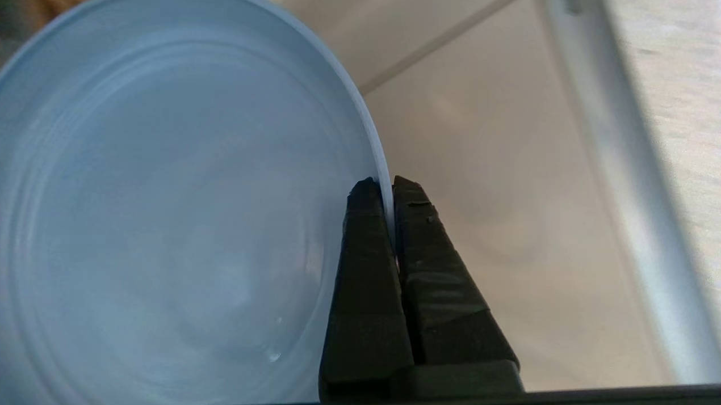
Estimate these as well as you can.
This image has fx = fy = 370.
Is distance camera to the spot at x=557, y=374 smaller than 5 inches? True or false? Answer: false
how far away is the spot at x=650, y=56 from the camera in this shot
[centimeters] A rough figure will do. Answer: The spot at x=650, y=56 sits about 19 centimeters away.
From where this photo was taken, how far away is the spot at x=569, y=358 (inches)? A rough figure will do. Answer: It's roughly 11 inches from the lens.
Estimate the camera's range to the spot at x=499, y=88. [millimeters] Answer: 268 millimeters from the camera.
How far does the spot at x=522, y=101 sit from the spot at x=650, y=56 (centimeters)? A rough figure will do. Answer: Estimated: 8 centimeters.
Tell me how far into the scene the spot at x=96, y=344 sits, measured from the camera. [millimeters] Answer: Its depth is about 198 millimeters.
